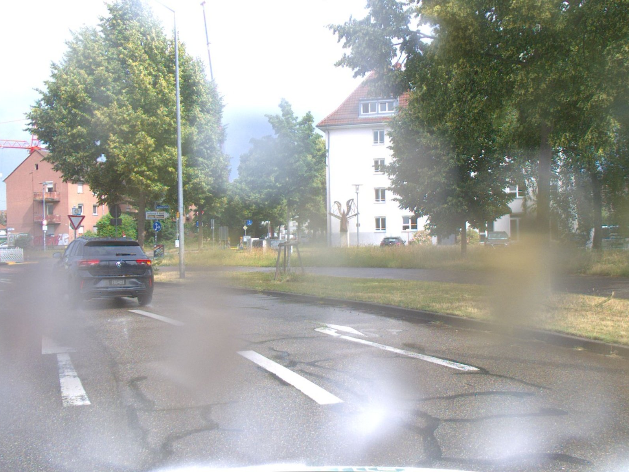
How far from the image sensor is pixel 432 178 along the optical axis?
24.8 meters

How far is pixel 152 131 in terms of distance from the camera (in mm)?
25238

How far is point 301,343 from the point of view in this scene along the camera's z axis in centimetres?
931

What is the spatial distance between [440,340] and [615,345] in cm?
237

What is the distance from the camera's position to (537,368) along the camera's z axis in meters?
7.19

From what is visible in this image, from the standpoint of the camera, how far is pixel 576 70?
1063 centimetres

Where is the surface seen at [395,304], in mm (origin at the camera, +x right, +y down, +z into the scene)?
(1703, 1371, 13320)

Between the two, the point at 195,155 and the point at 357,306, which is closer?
the point at 357,306

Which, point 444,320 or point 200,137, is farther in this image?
point 200,137

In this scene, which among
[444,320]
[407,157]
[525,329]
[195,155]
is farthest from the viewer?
[195,155]

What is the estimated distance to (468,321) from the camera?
11.0 meters

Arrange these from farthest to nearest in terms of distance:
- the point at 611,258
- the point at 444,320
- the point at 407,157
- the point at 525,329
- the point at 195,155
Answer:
the point at 195,155, the point at 407,157, the point at 611,258, the point at 444,320, the point at 525,329

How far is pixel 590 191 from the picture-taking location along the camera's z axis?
90.0ft

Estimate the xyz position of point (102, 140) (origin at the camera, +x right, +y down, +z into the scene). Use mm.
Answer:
(-8318, -3586, 25032)

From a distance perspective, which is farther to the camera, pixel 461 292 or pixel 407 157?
pixel 407 157

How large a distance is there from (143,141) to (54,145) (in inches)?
237

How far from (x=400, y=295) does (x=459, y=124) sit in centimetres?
399

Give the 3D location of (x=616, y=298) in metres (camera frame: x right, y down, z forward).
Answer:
(6.33, 1.25, 13.23)

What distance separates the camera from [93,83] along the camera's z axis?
2513 centimetres

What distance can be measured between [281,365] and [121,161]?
1874 centimetres

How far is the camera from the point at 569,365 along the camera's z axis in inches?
293

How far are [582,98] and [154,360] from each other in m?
7.83

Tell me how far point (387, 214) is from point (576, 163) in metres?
37.0
